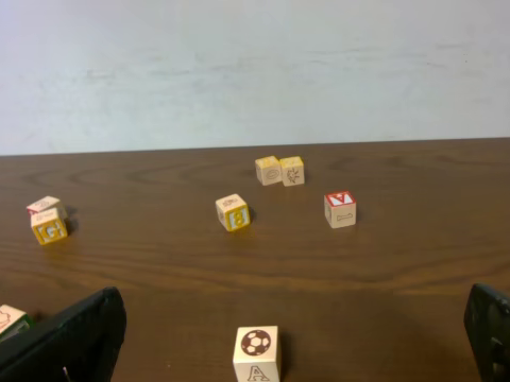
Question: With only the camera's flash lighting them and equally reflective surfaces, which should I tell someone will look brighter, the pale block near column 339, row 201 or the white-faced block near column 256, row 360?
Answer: the white-faced block

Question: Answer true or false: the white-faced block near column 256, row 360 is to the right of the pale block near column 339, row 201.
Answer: false

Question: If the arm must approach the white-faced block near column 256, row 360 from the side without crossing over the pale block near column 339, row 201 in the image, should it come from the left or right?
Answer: left

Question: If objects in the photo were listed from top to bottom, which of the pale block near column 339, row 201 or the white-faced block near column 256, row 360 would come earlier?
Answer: the pale block

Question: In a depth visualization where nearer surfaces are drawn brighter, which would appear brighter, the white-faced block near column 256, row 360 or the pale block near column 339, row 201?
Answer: the white-faced block

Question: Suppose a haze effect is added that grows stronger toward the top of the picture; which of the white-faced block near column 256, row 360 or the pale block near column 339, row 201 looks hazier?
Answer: the pale block

